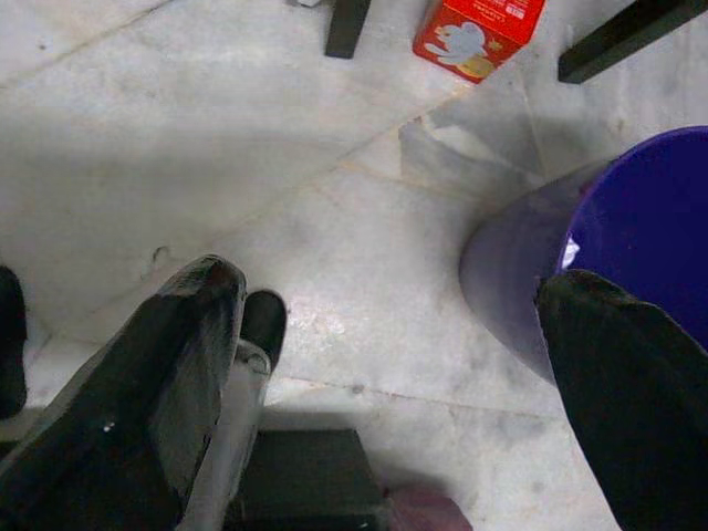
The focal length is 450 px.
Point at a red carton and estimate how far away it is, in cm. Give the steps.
Position in the image: (468, 38)
Edges: (415, 41), (528, 41)
Apparent size = 528 - 415 = 113 px
Actual size: about 14.0 cm
Depth = focal length * actual size / apparent size = 450 * 14.0 / 113 = 55.8 cm
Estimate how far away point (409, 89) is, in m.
0.629
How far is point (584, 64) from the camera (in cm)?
59.9
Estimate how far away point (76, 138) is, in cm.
56.1
